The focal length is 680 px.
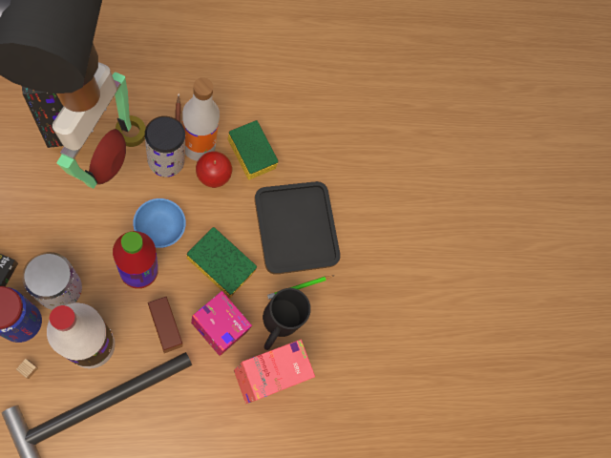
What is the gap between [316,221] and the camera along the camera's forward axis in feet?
4.117

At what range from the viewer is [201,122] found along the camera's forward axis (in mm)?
1106

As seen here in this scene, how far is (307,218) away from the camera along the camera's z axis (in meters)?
1.253

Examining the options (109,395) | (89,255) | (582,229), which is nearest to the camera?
(109,395)

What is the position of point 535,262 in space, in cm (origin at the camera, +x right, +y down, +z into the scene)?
(44.0, 6.5, 131.3)

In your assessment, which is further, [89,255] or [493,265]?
[493,265]

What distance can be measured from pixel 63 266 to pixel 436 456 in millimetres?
696

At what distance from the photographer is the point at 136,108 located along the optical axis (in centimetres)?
125.7

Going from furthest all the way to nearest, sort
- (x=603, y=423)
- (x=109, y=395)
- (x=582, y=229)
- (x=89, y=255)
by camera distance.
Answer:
1. (x=582, y=229)
2. (x=603, y=423)
3. (x=89, y=255)
4. (x=109, y=395)

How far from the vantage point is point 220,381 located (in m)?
1.149

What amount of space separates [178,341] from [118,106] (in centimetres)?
38.8

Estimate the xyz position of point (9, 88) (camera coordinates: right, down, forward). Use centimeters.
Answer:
(-53.0, -25.2, 122.5)

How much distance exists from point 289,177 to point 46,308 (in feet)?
1.576

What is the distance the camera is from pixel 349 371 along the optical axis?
1193 millimetres

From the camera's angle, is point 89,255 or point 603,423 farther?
point 603,423

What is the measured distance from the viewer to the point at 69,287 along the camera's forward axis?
3.435ft

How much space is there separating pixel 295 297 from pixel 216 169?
261 millimetres

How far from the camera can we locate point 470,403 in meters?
1.215

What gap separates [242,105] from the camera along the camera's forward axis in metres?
1.296

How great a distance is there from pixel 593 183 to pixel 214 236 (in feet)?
2.540

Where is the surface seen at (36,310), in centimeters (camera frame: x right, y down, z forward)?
(-42.8, 13.0, 109.0)

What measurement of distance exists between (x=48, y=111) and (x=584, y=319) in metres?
1.025
